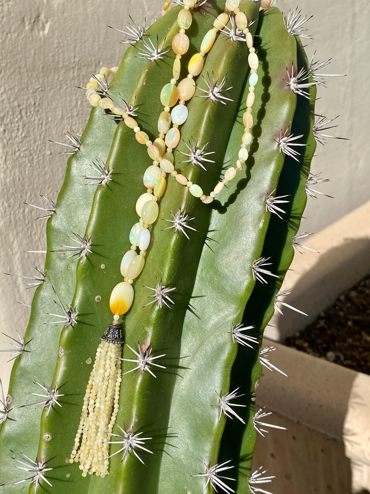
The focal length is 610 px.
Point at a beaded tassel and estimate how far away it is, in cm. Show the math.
Location: (100, 405)
Edge pixels: (84, 476), (115, 316)
Apparent size = sqrt((115 - 84)^2 + (476 - 316)^2) = 163 px
Actual size: about 8.3 cm
Distance = focal length * actual size / apparent size = 610 * 8.3 / 163 = 31.1 cm
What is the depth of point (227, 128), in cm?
32.4
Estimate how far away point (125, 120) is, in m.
0.311
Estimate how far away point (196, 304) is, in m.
0.318
